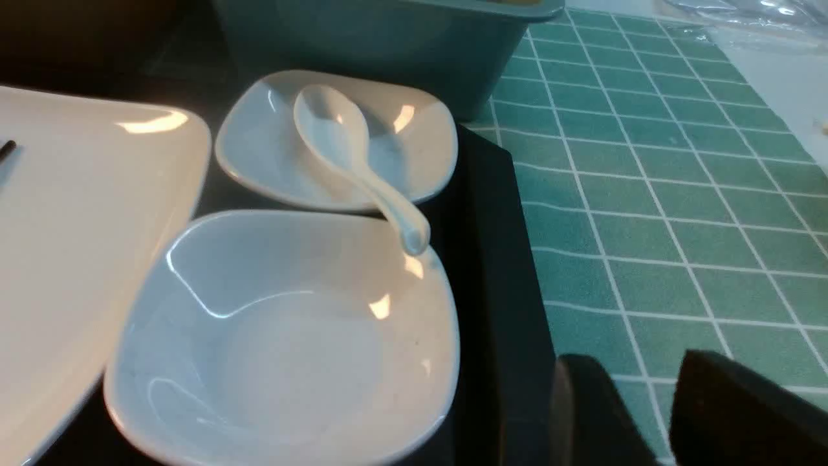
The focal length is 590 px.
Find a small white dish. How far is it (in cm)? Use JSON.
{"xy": [286, 361], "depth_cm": 24.5}
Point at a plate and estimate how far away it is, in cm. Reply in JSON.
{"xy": [105, 169], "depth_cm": 31.3}
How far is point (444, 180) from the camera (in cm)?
29.9
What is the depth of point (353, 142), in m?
0.323
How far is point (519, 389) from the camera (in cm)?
21.6
